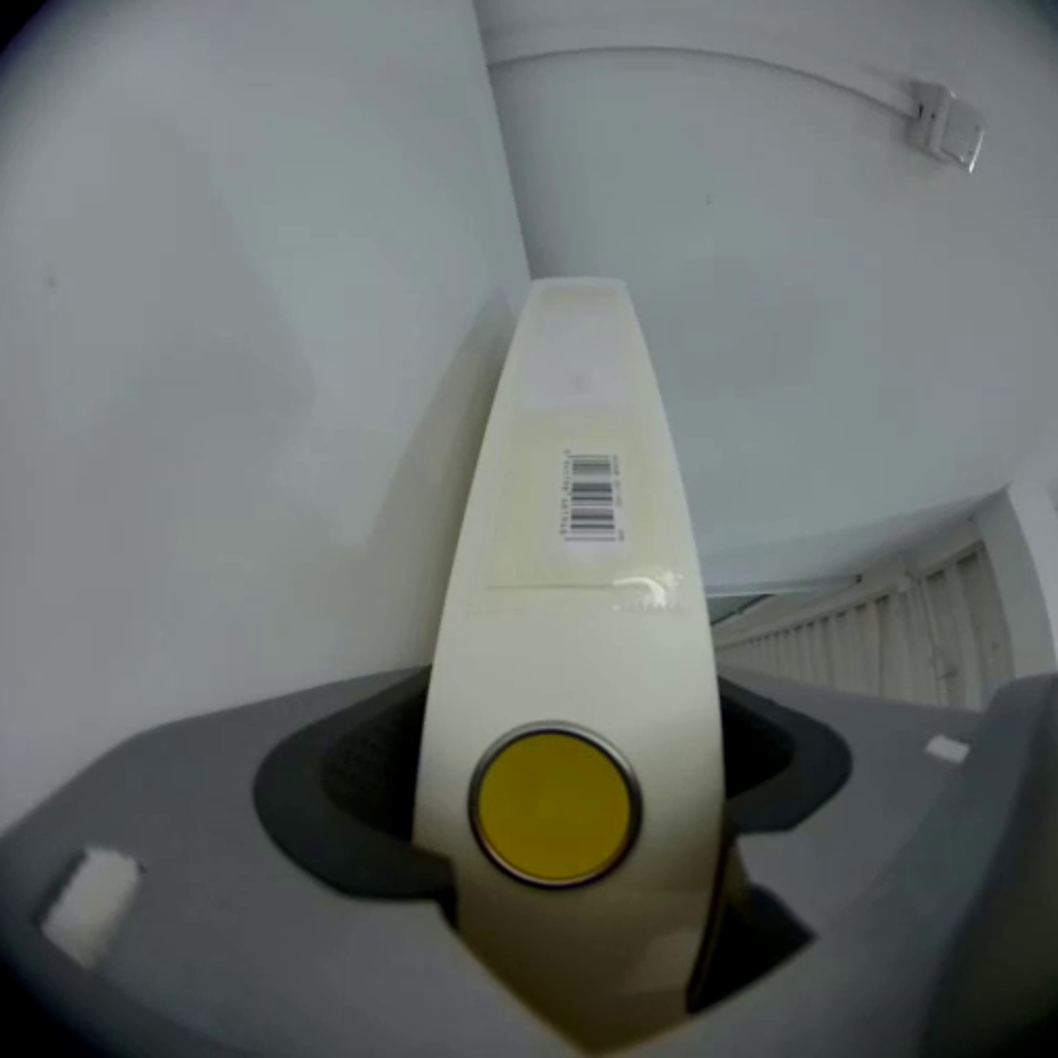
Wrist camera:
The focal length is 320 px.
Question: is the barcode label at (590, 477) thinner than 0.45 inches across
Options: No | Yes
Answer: No

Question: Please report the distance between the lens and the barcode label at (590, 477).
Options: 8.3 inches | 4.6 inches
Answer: 4.6 inches

